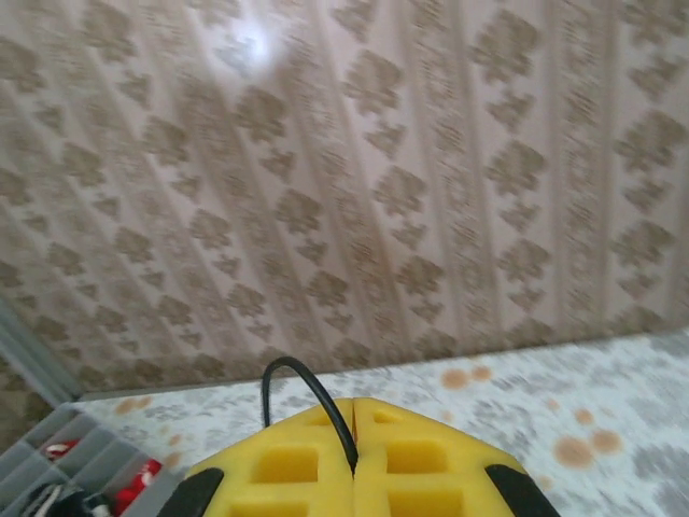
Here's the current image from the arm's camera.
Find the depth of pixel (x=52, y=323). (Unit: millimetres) Roughly 791 mm from the viewpoint.
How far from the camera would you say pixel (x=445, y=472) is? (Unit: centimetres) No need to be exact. I'd estimate 7 cm.
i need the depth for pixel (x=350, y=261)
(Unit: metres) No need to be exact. Close to 0.61 m.
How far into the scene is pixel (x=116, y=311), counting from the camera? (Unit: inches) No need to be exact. Somewhere near 29 in.
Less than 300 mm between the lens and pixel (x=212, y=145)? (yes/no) no
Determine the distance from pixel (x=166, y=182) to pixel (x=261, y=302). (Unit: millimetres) My estimate is 229 mm.
